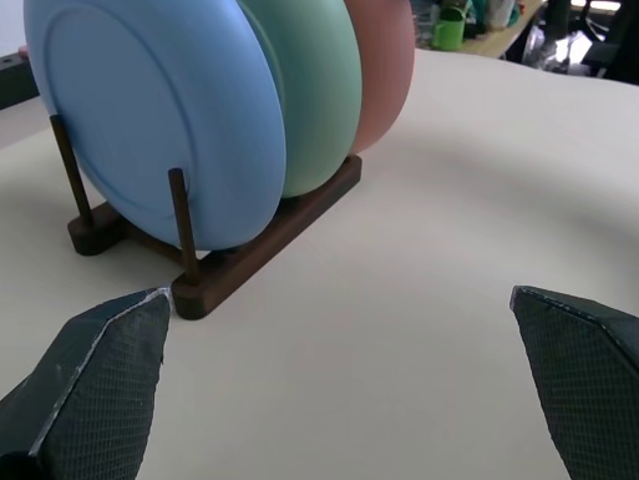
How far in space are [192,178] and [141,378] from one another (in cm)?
17.9

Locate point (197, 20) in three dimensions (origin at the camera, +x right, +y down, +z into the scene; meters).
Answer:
(-0.051, -0.091, 0.204)

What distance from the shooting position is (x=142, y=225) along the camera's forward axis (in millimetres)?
305

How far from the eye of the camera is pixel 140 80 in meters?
0.228

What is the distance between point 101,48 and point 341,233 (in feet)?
0.681

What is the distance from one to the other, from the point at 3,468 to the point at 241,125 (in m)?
0.191

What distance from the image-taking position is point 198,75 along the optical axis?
21.3 cm

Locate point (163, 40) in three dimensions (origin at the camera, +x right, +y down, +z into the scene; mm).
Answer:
(-66, -84, 207)

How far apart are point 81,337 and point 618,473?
0.260 feet

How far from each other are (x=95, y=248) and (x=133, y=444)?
28.4 centimetres

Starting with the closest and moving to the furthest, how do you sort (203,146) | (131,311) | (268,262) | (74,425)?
(74,425)
(131,311)
(203,146)
(268,262)

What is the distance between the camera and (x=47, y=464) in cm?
5.4

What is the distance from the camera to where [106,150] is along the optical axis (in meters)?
0.281

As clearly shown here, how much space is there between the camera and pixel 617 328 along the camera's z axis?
0.243 ft

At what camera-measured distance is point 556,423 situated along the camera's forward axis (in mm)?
87

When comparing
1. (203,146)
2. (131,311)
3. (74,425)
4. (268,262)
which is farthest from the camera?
(268,262)

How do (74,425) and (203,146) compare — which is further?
(203,146)

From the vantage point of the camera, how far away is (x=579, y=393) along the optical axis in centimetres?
7.9

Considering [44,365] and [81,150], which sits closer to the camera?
[44,365]

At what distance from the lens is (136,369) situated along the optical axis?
80 millimetres

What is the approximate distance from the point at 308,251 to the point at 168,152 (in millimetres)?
137

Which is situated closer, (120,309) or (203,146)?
(120,309)

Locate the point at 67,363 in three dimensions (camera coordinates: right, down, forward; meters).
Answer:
(-0.034, 0.017, 0.064)
